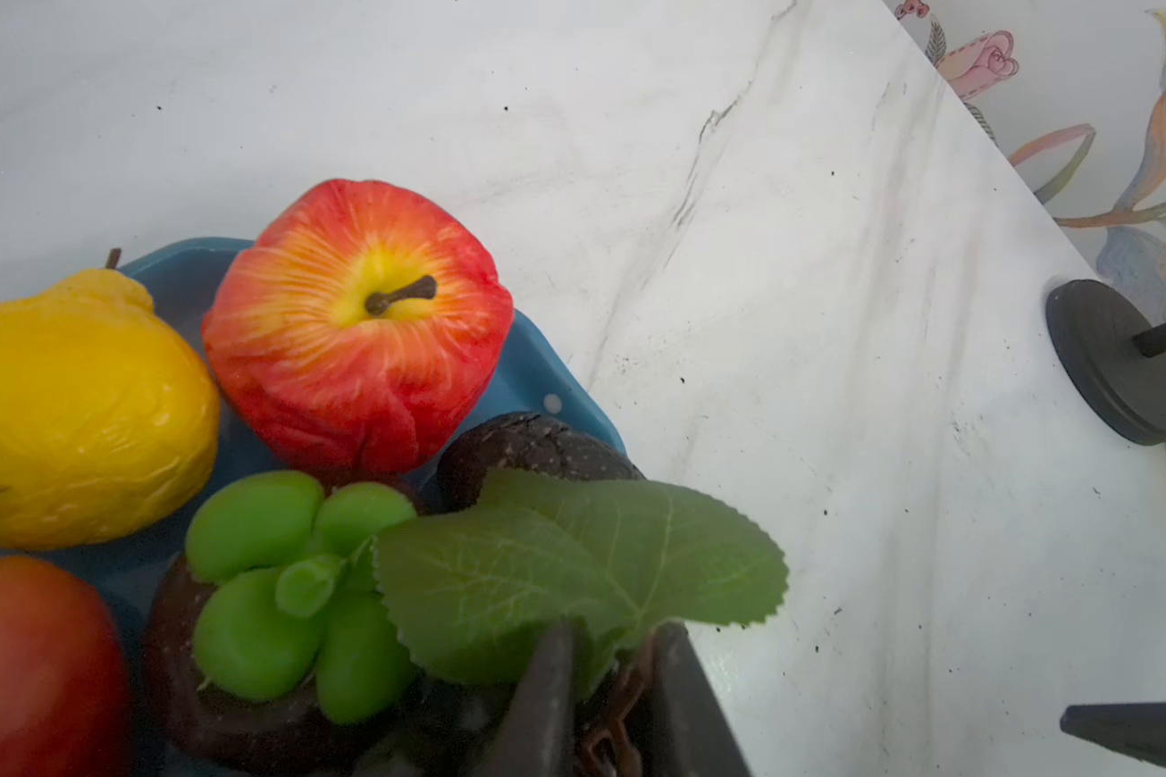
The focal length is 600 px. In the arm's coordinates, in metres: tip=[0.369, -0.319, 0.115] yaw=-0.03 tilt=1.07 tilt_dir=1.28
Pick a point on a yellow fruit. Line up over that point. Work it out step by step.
Yellow fruit: at (48, 407)
Spot straight below the gripper: (616, 661)
Error right in the picture ≈ -0.098 m
Error up in the picture ≈ 0.039 m
Picture right, in the arm's axes = (cos(yaw), sin(yaw)) = (cos(-0.03), sin(-0.03)) = (1.000, -0.030)
Picture up, in the arm's axes = (-sin(yaw), cos(yaw)) = (0.030, 1.000)
Move = error right * picture right + error up * picture up = -0.098 * (1.000, -0.030) + 0.039 * (0.030, 1.000) = (-0.097, 0.042) m
Goal = tip + move = (0.369, -0.319) + (-0.097, 0.042) = (0.272, -0.277) m
Distance to move = sqrt((-0.097)^2 + 0.042^2) = 0.106 m
Lined up to begin with (within 0.02 m)? 0.106 >= 0.02, so no
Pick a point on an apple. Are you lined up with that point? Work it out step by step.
Apple: at (358, 321)
Spot straight below the gripper: (616, 661)
Error right in the picture ≈ -0.049 m
Error up in the picture ≈ 0.062 m
Picture right, in the arm's axes = (cos(yaw), sin(yaw)) = (cos(-0.03), sin(-0.03)) = (1.000, -0.030)
Picture up, in the arm's axes = (-sin(yaw), cos(yaw)) = (0.030, 1.000)
Move = error right * picture right + error up * picture up = -0.049 * (1.000, -0.030) + 0.062 * (0.030, 1.000) = (-0.047, 0.063) m
Goal = tip + move = (0.369, -0.319) + (-0.047, 0.063) = (0.322, -0.256) m
Distance to move = sqrt((-0.047)^2 + 0.063^2) = 0.079 m
Lined up (within 0.02 m)? 0.079 >= 0.02, so no
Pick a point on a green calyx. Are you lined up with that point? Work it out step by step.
Green calyx: at (281, 541)
Spot straight below the gripper: (616, 661)
Error right in the picture ≈ -0.054 m
Error up in the picture ≈ 0.019 m
Picture right, in the arm's axes = (cos(yaw), sin(yaw)) = (cos(-0.03), sin(-0.03)) = (1.000, -0.030)
Picture up, in the arm's axes = (-sin(yaw), cos(yaw)) = (0.030, 1.000)
Move = error right * picture right + error up * picture up = -0.054 * (1.000, -0.030) + 0.019 * (0.030, 1.000) = (-0.053, 0.021) m
Goal = tip + move = (0.369, -0.319) + (-0.053, 0.021) = (0.316, -0.298) m
Distance to move = sqrt((-0.053)^2 + 0.021^2) = 0.057 m
Lined up (within 0.02 m)? 0.057 >= 0.02, so no
